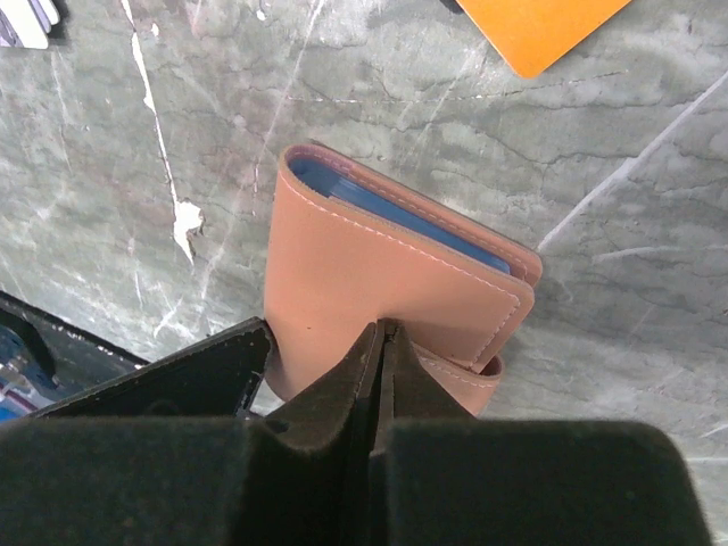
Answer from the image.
Q1. How far into the scene is the spot at (223, 370), counting from the camera in millimeters? Just the number.
A1. 171

Q2. How far does the camera sit from the spot at (652, 170) in millimeters? Just the number.
A2. 100

Q3. Out of the spot at (113, 166) and the spot at (538, 166), which one is the farther away?
A3. spot at (113, 166)

Q4. Work out how far the spot at (598, 213) is from the spot at (113, 166). [millimeters] Just the number.
A4. 166

Q5. Less than 300 mm between the lens and the spot at (383, 271)? (yes/no)
A5. yes

Q6. Find the distance between the spot at (241, 64) and the camera. [millimeters] Just the number.
A6. 132

Q7. How far off is the spot at (538, 166) from the spot at (652, 170) in millimeters? Just the number.
A7. 24

Q8. Report the depth value at the spot at (598, 213). [millimeters] Just the number.
A8. 112

